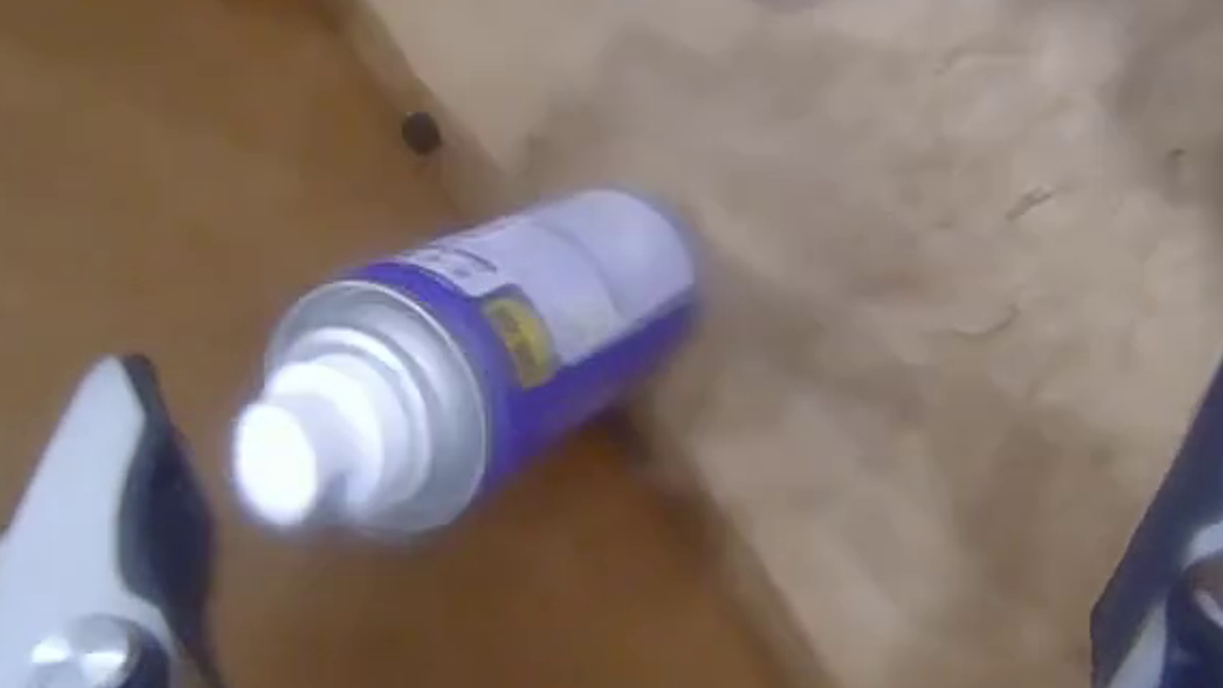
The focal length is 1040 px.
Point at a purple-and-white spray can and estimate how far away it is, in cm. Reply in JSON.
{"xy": [497, 368], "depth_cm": 16.8}
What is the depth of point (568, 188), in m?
0.248
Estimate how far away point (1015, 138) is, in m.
0.204
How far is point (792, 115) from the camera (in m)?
0.221
